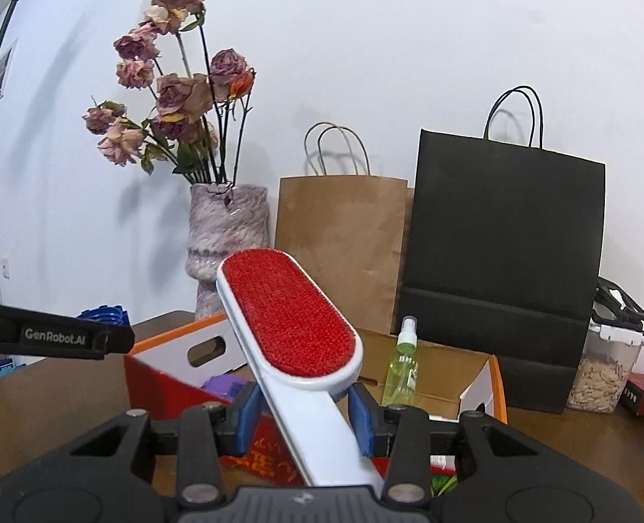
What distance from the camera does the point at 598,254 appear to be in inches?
13.01

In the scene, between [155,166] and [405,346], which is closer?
[405,346]

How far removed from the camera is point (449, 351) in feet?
1.25

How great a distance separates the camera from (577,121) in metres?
0.41

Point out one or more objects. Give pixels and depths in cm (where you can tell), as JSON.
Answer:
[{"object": "green spray bottle", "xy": [403, 363], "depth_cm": 35.2}, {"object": "lint brush", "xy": [292, 321], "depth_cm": 16.1}, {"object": "box", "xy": [153, 382], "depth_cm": 26.3}, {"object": "clear jar", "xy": [606, 368]}]

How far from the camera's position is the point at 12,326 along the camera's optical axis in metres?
0.10

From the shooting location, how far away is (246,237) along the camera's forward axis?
51.3cm

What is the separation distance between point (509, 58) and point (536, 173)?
0.780 feet

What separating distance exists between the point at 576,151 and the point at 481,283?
0.29 m

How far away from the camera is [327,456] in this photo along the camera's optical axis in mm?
106

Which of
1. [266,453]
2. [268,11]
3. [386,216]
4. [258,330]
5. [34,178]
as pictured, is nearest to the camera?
[258,330]

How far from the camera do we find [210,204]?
493mm

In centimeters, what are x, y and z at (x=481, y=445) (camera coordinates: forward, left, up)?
(6.7, -3.8, -4.1)

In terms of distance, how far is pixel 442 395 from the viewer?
389 millimetres

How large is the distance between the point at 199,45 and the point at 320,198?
0.47 meters

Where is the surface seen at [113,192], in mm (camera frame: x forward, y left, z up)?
(748, 508, 186)

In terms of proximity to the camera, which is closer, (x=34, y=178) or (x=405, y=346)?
(x=405, y=346)

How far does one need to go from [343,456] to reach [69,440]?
0.28 meters
